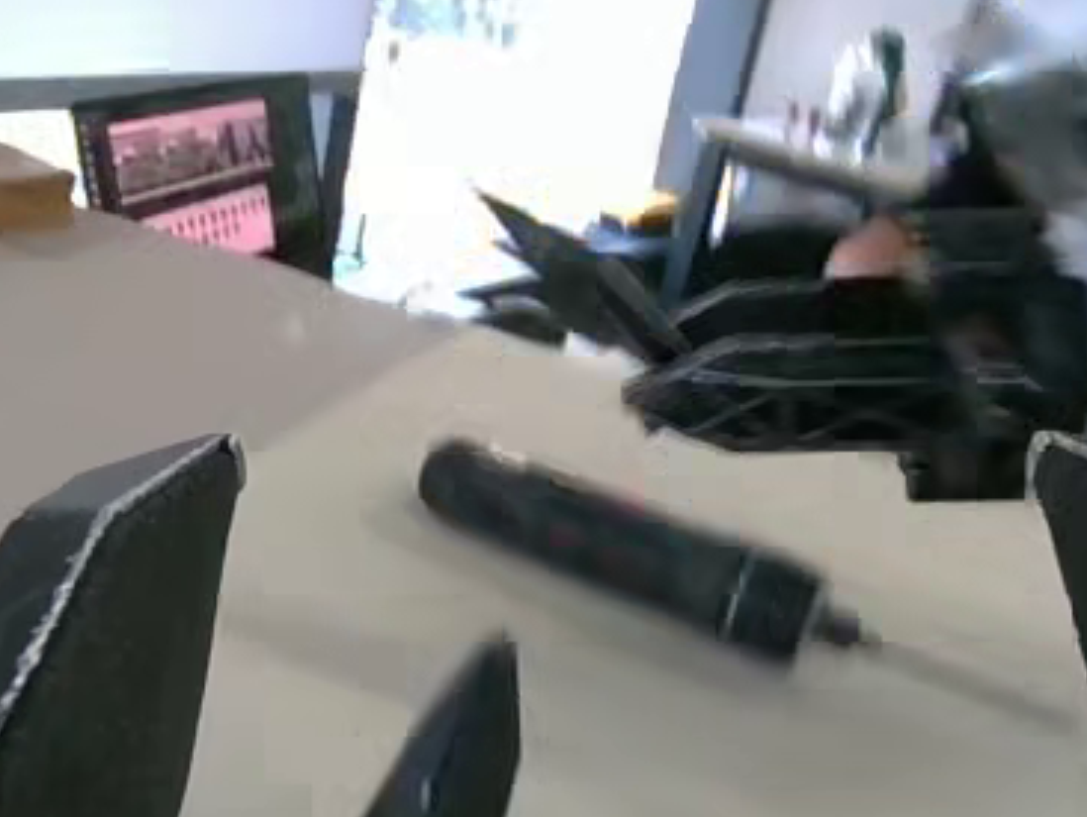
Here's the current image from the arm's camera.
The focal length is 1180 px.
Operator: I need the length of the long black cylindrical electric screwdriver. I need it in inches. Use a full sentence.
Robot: Along its longest axis, the long black cylindrical electric screwdriver measures 7.5 in.
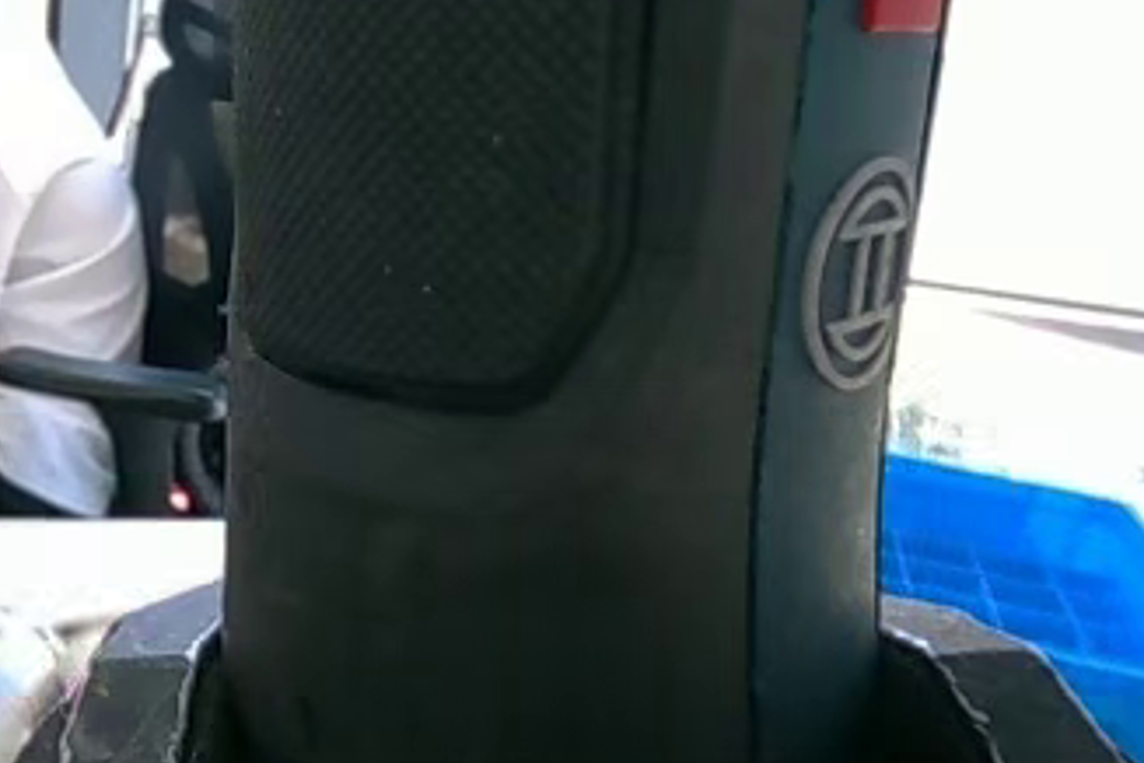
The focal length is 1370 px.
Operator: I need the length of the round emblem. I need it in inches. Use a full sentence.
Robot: Along its longest axis, the round emblem measures 0.4 in.
